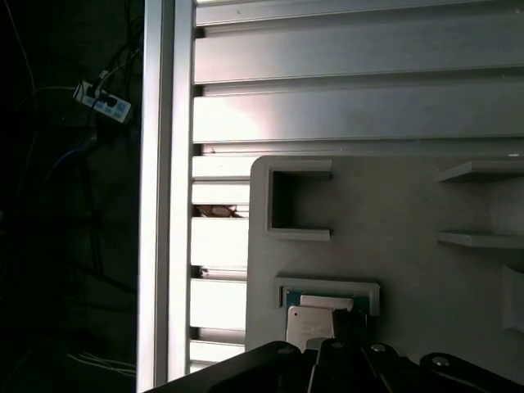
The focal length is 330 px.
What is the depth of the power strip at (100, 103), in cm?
121.0
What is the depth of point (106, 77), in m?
1.171
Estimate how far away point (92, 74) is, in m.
1.193
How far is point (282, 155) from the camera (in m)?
0.193
